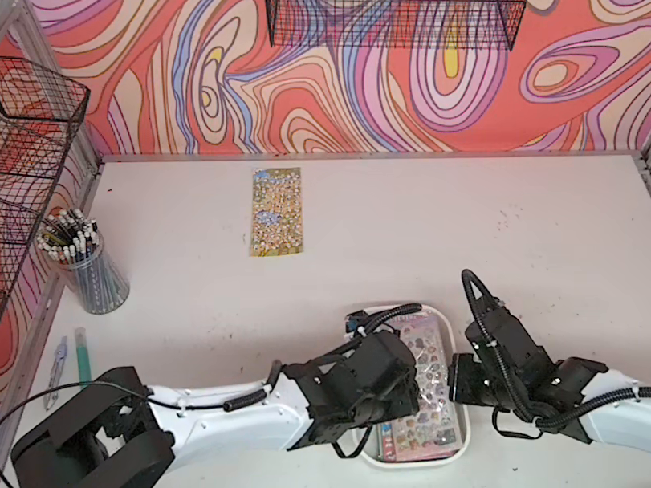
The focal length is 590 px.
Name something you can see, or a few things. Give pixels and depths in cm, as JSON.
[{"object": "mesh pen cup", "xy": [102, 289], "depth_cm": 95.7}]
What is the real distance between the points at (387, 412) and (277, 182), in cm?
56.5
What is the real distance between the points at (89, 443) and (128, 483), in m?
0.079
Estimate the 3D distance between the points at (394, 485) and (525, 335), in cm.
30.7
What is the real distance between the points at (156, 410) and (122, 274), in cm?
66.2
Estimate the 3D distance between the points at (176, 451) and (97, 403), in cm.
7.6
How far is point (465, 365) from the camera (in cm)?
78.0
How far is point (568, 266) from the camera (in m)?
1.058
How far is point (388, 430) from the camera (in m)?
0.837
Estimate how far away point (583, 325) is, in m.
0.988
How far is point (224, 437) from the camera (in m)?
0.505
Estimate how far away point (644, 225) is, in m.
1.122
